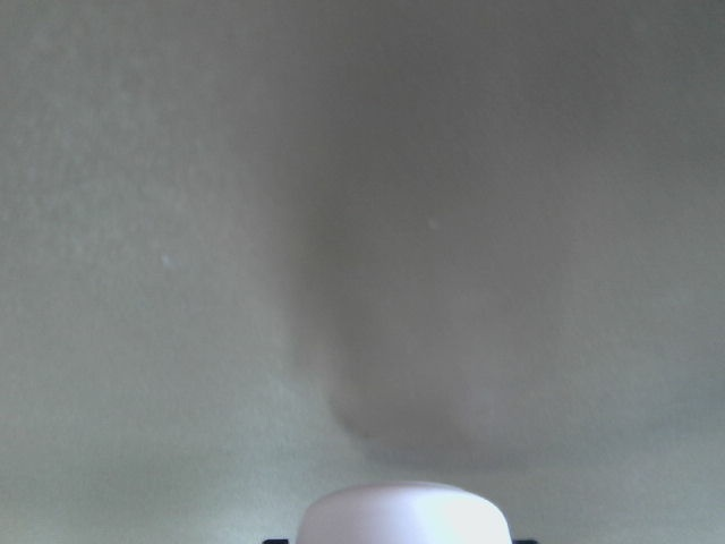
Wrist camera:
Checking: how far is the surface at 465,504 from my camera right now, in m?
That's 0.214 meters.
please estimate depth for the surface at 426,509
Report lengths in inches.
I'd estimate 8.3 inches.
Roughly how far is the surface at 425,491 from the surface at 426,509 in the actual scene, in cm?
About 0.7 centimeters, straight-line.
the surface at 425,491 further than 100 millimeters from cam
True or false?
True
